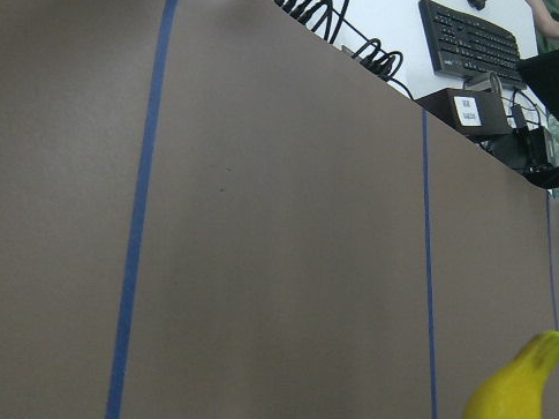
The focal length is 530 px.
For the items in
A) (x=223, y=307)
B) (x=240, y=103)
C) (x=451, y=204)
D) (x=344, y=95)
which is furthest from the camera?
(x=451, y=204)

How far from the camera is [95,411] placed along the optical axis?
327 millimetres

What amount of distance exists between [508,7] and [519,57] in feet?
0.533

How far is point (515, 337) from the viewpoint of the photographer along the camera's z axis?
0.785 meters

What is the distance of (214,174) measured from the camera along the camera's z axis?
0.436 m

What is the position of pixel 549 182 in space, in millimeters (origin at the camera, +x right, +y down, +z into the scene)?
(524, -52, 1077)

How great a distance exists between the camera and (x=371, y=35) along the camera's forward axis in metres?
0.876

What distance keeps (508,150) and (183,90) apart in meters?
0.839

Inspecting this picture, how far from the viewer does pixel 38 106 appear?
1.109 ft

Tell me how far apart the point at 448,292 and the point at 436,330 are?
0.196 ft

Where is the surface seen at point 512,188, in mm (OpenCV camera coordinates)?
(372, -33, 882)

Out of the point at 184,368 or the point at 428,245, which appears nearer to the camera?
the point at 184,368

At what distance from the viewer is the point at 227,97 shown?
46.4 centimetres

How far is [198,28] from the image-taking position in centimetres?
45.5

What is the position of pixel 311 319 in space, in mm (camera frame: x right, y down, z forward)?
(29, 98, 485)

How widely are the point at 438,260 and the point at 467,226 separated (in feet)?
0.337

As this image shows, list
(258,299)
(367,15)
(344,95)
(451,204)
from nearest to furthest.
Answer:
(258,299) → (344,95) → (451,204) → (367,15)

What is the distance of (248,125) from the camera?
0.475 meters

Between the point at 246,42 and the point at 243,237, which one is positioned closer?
the point at 243,237

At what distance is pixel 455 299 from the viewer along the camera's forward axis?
0.682 meters

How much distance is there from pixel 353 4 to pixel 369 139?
0.347 meters

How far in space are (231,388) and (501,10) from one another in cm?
127.9

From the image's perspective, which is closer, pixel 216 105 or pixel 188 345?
pixel 188 345
